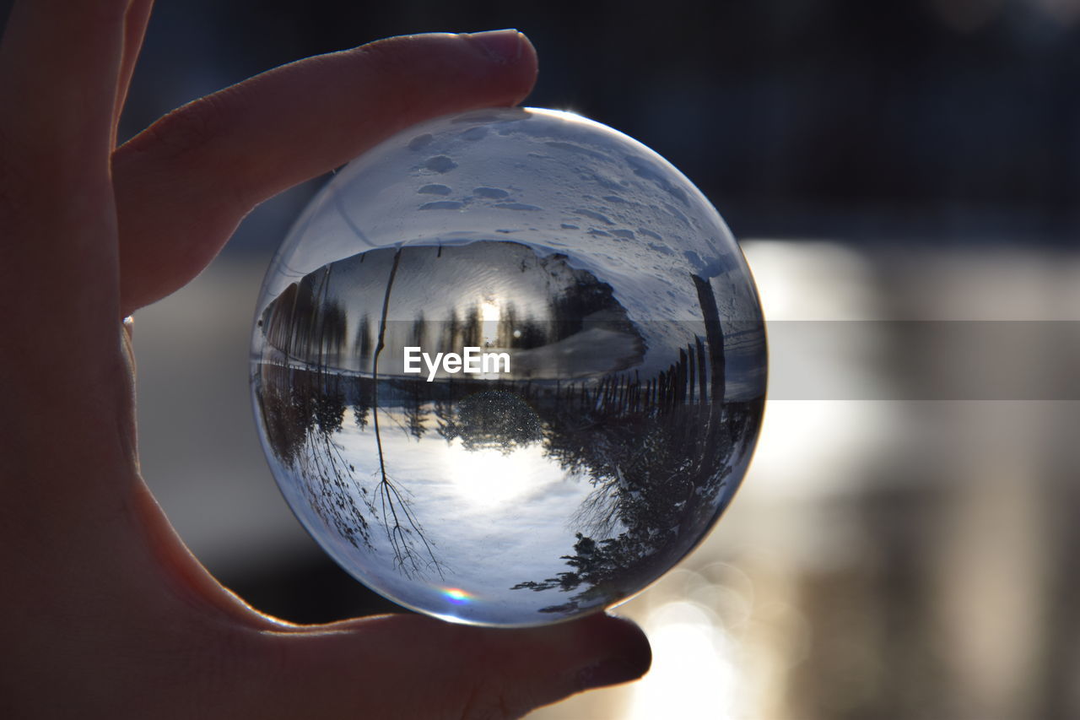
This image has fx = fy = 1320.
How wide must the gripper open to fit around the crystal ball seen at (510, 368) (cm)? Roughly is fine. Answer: 8 cm
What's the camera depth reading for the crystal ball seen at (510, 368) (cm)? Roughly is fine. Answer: 20 cm
